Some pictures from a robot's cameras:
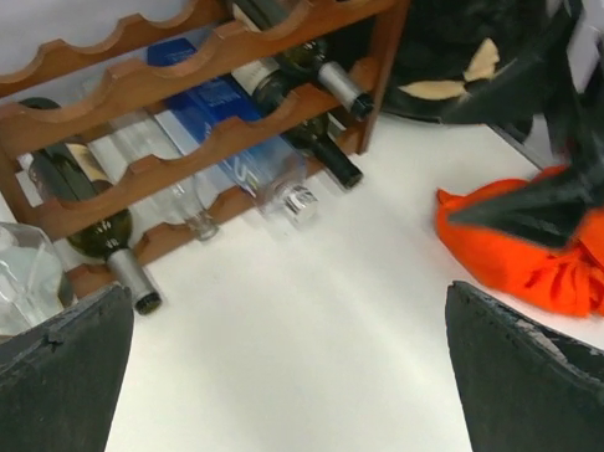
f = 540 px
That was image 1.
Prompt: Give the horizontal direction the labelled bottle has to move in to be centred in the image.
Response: right

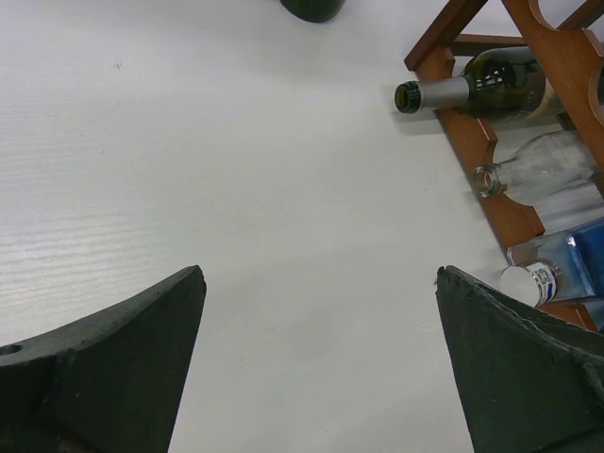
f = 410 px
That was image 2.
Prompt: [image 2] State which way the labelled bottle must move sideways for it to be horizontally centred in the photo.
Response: left

